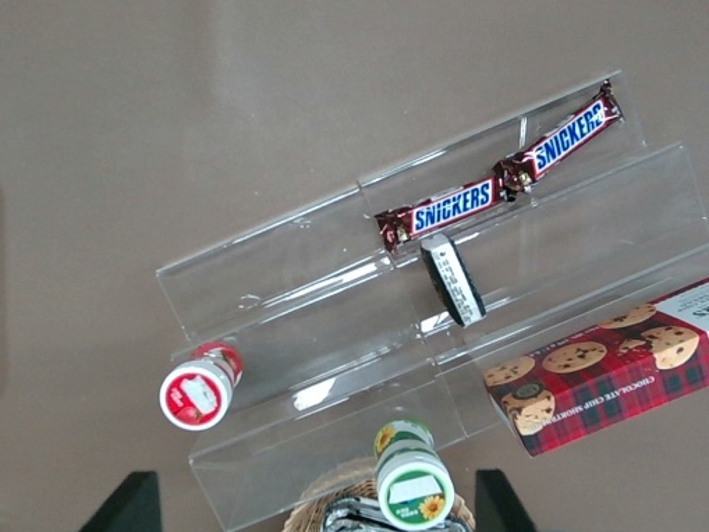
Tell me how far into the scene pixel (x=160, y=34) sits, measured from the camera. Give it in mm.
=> Approximately 555mm.
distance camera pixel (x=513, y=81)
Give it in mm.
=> Approximately 564mm.
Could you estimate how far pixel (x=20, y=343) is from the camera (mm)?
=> Approximately 586mm.
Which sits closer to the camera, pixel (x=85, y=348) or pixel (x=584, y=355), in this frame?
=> Pixel (x=584, y=355).
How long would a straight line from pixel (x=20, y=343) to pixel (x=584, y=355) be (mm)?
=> Approximately 552mm.
